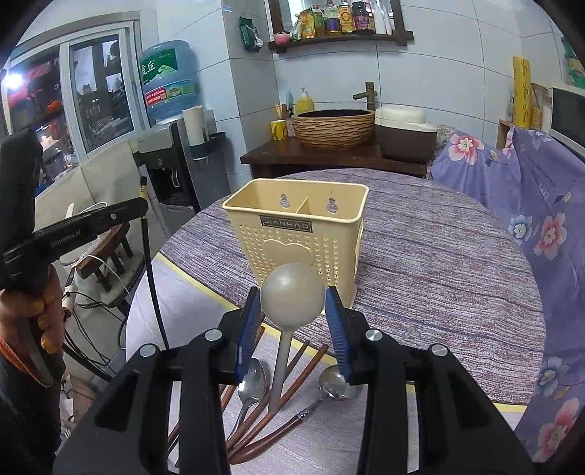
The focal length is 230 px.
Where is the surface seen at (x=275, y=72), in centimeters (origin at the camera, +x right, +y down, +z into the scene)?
(-10.4, -95.3, 105.9)

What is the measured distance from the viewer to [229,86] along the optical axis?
825mm

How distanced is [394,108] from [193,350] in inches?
32.00

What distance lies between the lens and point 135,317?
29.9 centimetres

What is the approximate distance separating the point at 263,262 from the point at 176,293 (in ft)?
0.640

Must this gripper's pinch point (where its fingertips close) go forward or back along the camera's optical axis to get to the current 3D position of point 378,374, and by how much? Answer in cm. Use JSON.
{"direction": "back", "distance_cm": 7.4}

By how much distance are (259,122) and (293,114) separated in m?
0.214

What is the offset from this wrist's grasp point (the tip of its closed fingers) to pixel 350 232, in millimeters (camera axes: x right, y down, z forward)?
(46, -39, 54)

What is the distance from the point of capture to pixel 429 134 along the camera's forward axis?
0.587 metres

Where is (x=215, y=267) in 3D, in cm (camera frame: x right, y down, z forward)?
(-14.0, 5.7, 38.3)

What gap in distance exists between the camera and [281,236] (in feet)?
0.716

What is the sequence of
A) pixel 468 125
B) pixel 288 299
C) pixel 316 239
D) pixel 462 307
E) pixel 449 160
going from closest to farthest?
pixel 288 299 < pixel 316 239 < pixel 462 307 < pixel 449 160 < pixel 468 125

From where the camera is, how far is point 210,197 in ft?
3.503

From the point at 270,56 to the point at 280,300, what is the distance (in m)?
1.370

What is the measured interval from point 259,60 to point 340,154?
72.0 centimetres

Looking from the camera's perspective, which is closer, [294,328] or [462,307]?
[294,328]

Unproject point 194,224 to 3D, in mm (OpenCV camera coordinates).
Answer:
(-242, -28, 515)

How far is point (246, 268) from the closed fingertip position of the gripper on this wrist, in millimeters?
255

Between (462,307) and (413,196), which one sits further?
(413,196)

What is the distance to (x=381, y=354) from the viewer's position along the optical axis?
0.207ft

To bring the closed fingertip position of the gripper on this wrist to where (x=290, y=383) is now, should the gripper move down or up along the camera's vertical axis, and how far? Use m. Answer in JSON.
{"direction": "down", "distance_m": 0.127}

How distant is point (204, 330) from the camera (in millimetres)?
277

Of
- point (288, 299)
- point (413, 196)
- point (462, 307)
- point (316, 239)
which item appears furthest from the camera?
point (413, 196)

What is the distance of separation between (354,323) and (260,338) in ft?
0.695

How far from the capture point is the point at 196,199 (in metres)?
0.988

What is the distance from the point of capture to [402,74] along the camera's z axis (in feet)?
2.669
